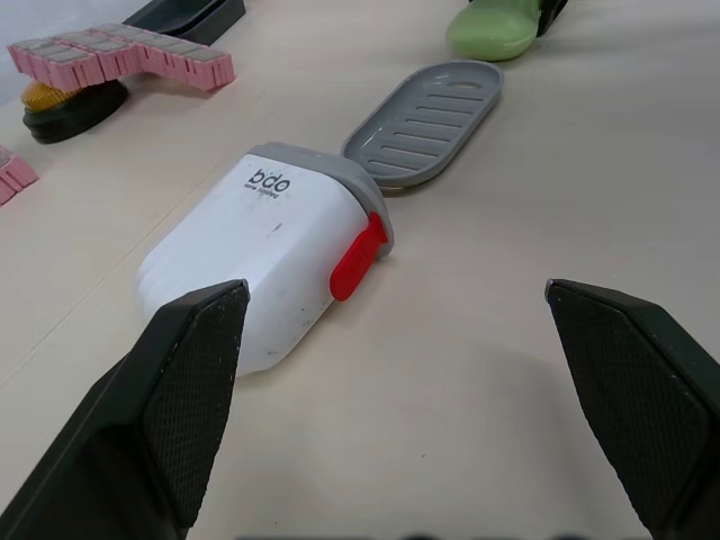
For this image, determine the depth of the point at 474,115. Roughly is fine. 204 mm
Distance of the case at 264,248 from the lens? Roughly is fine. 141 mm
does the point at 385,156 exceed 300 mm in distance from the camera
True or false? False
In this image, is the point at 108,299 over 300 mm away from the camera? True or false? False
